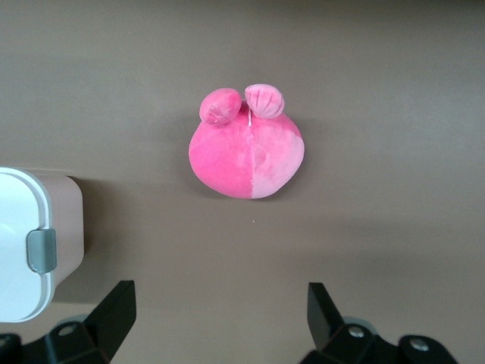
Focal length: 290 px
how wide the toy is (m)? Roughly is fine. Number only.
0.18

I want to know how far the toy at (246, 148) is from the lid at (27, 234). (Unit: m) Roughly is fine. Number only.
0.34

